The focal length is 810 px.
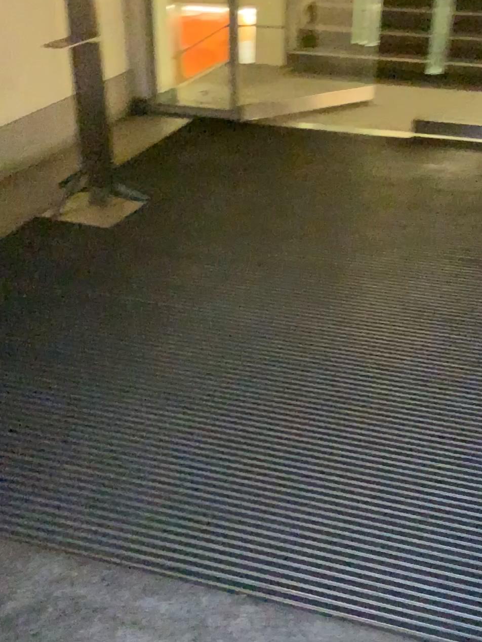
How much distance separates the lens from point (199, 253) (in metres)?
3.75

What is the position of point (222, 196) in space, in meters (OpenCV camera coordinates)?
(-0.10, -0.68, 4.42)

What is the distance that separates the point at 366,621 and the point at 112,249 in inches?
93.1

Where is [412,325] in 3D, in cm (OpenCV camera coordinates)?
(67, 2, 313)

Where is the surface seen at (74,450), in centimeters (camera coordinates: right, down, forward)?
(-50, 39, 243)

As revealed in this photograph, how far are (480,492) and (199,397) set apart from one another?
0.96 meters

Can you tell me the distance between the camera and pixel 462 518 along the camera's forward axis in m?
2.15

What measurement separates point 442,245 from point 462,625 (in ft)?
7.64

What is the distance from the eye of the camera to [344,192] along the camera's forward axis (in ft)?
14.7

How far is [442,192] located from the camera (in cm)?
450

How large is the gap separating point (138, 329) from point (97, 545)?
118cm

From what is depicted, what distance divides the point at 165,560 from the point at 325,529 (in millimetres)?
430

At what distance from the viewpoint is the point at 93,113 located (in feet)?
13.8

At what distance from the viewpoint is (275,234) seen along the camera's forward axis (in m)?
3.96

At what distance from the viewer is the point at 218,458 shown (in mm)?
2405

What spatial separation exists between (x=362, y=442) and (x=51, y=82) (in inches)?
131

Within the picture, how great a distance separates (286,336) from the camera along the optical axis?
121 inches

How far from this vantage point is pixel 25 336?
3.05m
